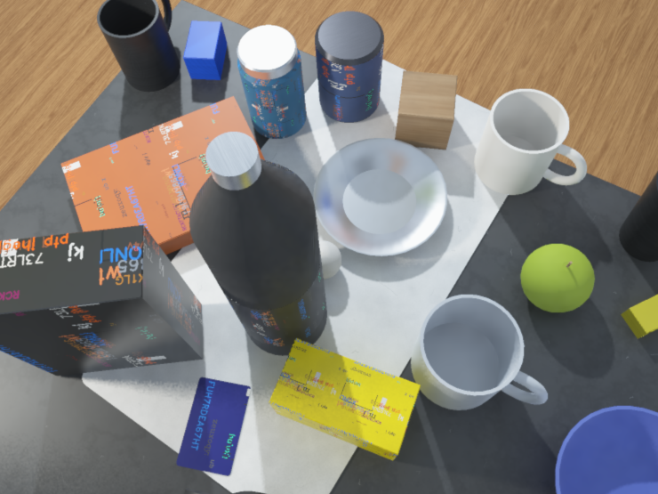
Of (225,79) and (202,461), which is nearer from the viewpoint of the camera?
(202,461)

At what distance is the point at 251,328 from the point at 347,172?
234mm

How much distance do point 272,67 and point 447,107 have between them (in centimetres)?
19.5

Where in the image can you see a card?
(213,426)

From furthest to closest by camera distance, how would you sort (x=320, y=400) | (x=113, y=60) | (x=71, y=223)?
(x=113, y=60), (x=71, y=223), (x=320, y=400)

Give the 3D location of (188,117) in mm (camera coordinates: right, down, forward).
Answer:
(-164, -152, 697)

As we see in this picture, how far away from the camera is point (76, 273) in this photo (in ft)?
1.441

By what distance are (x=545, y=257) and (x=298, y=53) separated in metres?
0.328

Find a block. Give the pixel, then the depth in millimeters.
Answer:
(205, 50), 723 millimeters

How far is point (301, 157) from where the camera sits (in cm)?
70.3

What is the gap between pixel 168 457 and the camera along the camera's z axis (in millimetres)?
574

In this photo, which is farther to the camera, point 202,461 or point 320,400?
point 202,461

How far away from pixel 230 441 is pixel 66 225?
312 millimetres

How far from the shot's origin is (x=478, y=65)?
1.755 meters

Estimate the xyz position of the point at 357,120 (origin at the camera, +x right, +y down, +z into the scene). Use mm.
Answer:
(35, -151, 713)

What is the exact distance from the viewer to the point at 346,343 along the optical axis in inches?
24.10

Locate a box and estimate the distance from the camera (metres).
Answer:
(84,302), 0.430 metres

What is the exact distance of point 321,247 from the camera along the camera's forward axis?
61.3 cm

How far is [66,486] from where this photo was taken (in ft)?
1.860

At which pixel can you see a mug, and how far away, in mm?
(146, 48), 686 mm

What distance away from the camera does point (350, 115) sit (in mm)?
701
